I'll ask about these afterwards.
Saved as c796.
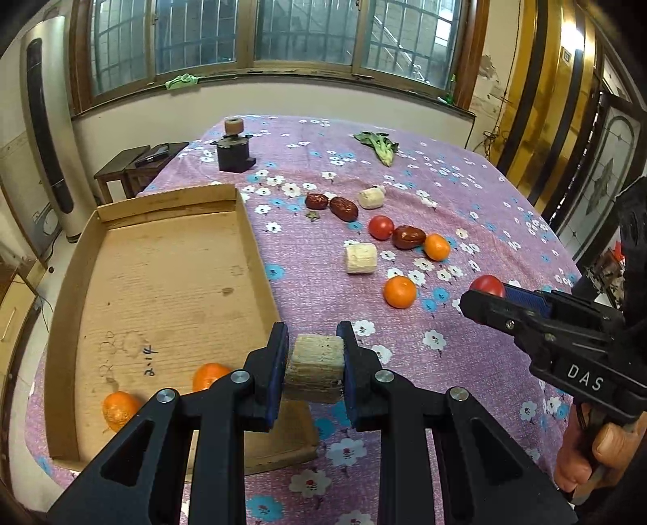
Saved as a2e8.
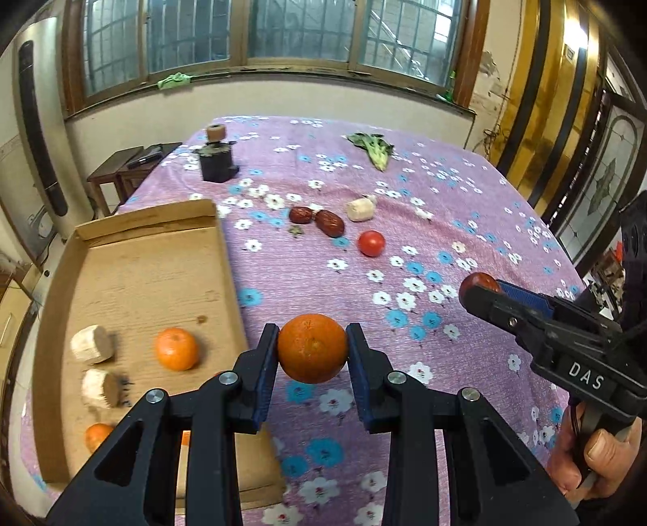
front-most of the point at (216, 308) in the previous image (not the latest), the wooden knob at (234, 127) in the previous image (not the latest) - The point at (216, 308) in the previous image (not the latest)
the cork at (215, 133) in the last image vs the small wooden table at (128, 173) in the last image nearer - The cork
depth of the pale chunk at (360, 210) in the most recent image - 32 centimetres
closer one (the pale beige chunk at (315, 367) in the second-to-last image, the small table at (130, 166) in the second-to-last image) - The pale beige chunk
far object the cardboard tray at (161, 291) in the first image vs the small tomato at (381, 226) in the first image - The small tomato
